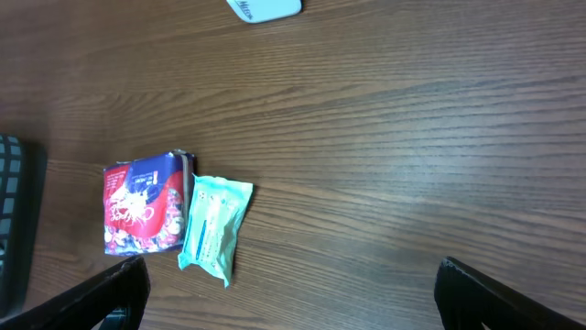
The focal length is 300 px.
Which way, right or left, should a helper shove the red-and-blue packet at x=149, y=182, as seen by the camera, so the gap between it and the gripper shrinks?
=> right
If the red-and-blue packet at x=149, y=182 were pushed a little toward the right edge of the frame, would it get farther from the centre?
=> no
